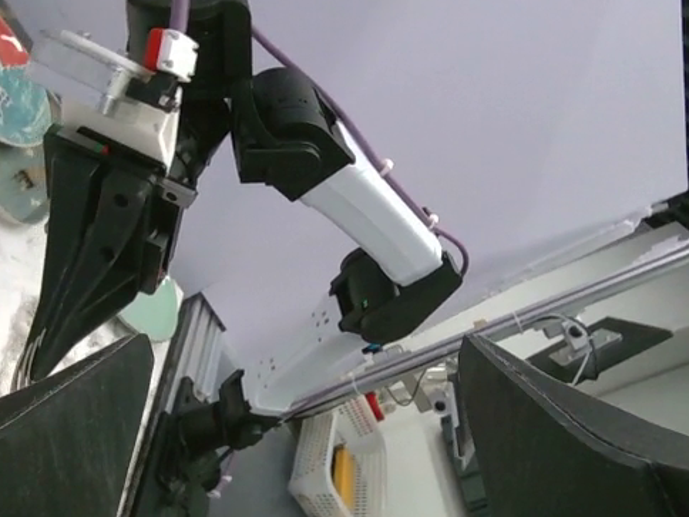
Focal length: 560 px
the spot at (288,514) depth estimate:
98.5 cm
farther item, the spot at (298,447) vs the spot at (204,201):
the spot at (298,447)
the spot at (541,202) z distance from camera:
104.1 cm
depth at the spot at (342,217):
44.6 cm
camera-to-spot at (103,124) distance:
28.0 cm
